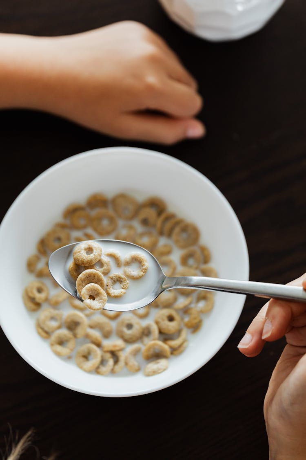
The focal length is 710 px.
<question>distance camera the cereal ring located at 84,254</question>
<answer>approx. 301 mm</answer>
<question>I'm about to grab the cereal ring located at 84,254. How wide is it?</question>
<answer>approx. 13 mm</answer>
